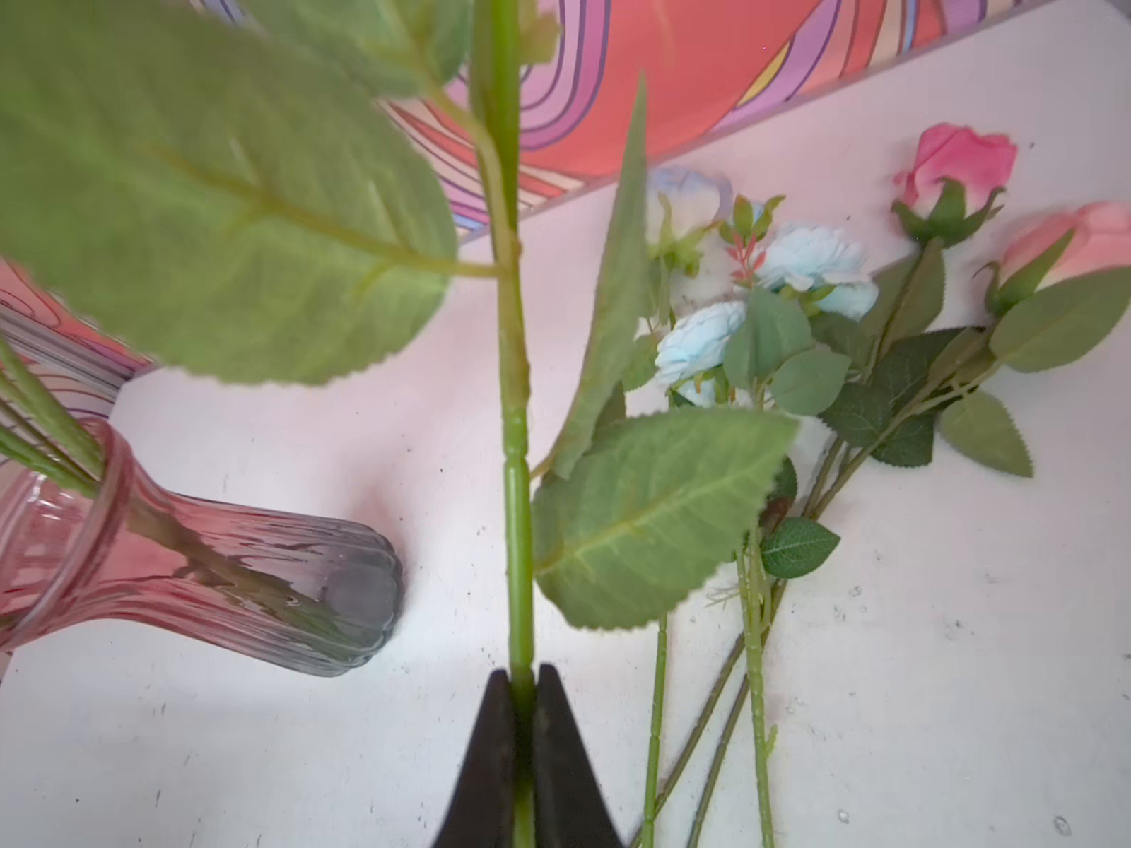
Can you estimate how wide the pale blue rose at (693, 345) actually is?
1.3 in
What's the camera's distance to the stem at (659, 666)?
10.7 in
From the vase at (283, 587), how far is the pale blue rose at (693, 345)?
11.1 in
